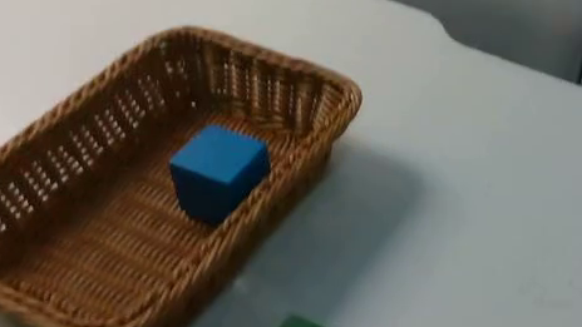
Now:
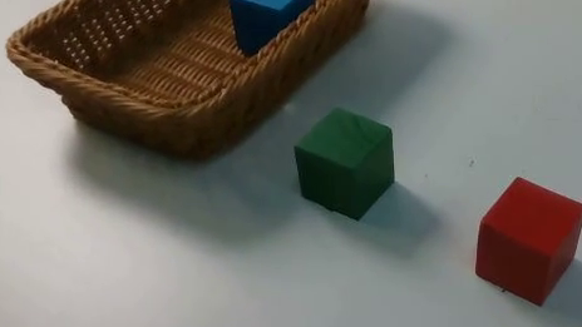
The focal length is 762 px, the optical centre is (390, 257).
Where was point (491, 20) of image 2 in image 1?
[466, 166]
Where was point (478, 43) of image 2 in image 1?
[453, 196]
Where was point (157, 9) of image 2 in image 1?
[88, 160]
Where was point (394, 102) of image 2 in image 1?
[360, 276]
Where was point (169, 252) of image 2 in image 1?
out of view
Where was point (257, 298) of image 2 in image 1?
out of view
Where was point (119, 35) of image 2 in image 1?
[42, 196]
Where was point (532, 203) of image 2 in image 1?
out of view
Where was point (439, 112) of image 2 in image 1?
[411, 290]
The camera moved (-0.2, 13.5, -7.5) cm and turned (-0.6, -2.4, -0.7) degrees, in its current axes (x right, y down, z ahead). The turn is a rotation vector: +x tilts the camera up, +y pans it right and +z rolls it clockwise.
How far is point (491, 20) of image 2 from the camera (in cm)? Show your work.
In image 1: (466, 166)
Lens distortion: small
Corrected for the turn = (466, 166) rotated by (0.6, 2.4, 0.7) degrees = (500, 159)
Disparity in y = 159 - 20 = 139 px
Pixels from centre = 159 - 257 = -98 px
Depth = (focal length * move down - pixels from centre * move ahead) / disparity = (762 * 13.5 - (-98) * (-7.5)) / 139 = (10287 - 735) / 139 = 9552 / 139 = 68.7 cm
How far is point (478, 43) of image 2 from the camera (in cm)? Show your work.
In image 1: (453, 196)
Lens distortion: small
Corrected for the turn = (453, 196) rotated by (0.6, 2.4, 0.7) degrees = (486, 189)
Disparity in y = 189 - 43 = 146 px
Pixels from centre = 189 - 257 = -68 px
Depth = (focal length * move down - pixels from centre * move ahead) / disparity = (762 * 13.5 - (-68) * (-7.5)) / 146 = (10287 - 510) / 146 = 9777 / 146 = 67.0 cm
